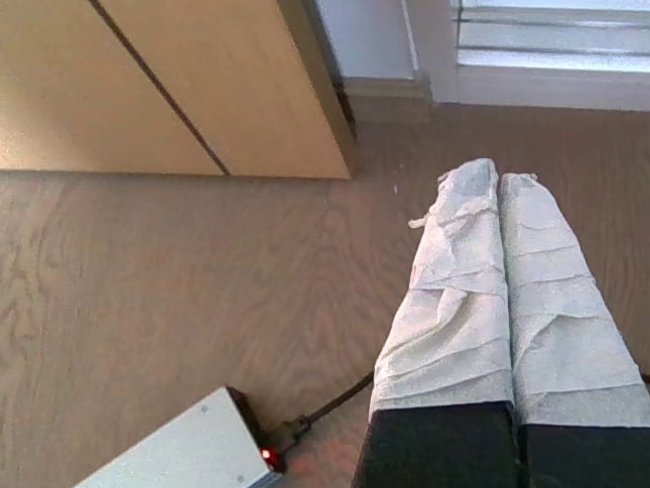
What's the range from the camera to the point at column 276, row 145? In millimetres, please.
758mm

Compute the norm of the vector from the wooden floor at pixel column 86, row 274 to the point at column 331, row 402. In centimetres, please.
35.1cm

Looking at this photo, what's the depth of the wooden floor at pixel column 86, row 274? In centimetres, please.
85.7cm

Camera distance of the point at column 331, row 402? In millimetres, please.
727mm

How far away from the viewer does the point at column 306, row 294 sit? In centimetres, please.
78.4cm

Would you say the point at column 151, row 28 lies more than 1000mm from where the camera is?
No

